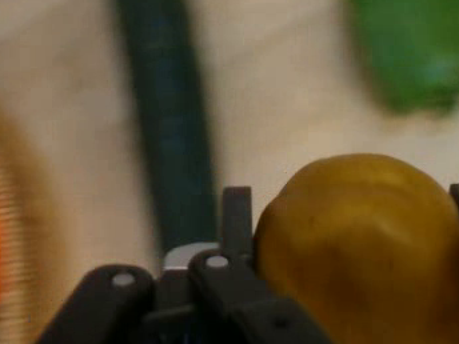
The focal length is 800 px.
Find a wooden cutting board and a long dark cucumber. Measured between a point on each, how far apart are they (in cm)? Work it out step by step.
Wooden cutting board: at (294, 34), depth: about 39.5 cm
Long dark cucumber: at (162, 88), depth: about 37.8 cm
Difference across the image: about 6.9 cm
Depth difference = 39.5 - 37.8 = 1.7 cm
Total distance = sqrt(difference across the image^2 + depth difference^2) = sqrt(6.9^2 + 1.7^2) = 7.1 cm
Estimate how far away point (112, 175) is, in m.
0.413
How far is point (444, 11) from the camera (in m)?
0.312
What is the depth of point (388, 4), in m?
0.319
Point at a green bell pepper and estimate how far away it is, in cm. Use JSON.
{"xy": [435, 20], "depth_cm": 31.3}
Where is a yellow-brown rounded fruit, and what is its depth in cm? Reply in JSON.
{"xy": [367, 250], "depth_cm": 15.2}
